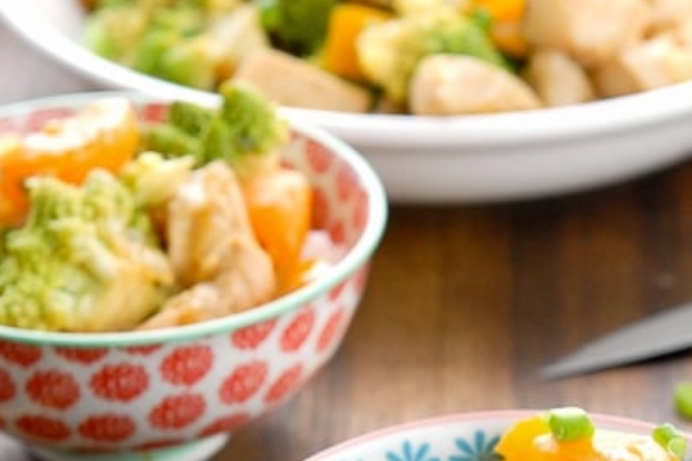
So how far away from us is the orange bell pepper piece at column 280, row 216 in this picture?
708 millimeters.
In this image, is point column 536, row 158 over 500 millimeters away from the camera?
Yep.
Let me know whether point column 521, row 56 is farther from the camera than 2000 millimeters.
Nope.
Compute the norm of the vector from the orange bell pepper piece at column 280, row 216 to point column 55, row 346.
76 millimeters.
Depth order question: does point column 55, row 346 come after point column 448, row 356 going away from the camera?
Nope.
